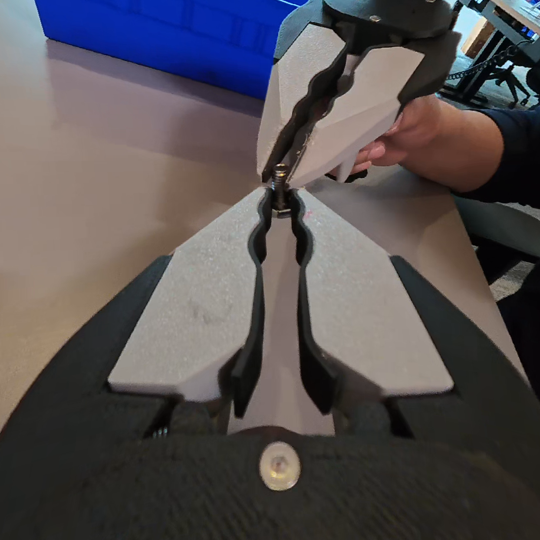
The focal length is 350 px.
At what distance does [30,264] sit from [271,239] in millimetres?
145

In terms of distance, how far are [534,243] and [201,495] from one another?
0.563 metres

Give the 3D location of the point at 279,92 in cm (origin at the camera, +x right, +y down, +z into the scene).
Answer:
(0.4, -8.0, 14.5)

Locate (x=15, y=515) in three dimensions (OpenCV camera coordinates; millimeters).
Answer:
(-35, 33, 55)

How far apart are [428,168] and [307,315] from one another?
313mm

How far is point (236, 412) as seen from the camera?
176 mm

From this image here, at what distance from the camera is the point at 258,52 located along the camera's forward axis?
12.40 inches

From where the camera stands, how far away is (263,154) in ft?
0.452

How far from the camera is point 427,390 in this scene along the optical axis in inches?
2.62

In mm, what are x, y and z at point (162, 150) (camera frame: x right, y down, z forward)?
(-87, -100, 277)

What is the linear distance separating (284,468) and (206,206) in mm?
218

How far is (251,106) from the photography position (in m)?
0.353

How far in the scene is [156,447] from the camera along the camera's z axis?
0.186 feet

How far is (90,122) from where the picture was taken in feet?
0.895

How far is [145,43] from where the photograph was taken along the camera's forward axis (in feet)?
1.043

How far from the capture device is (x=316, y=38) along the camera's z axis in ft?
0.542
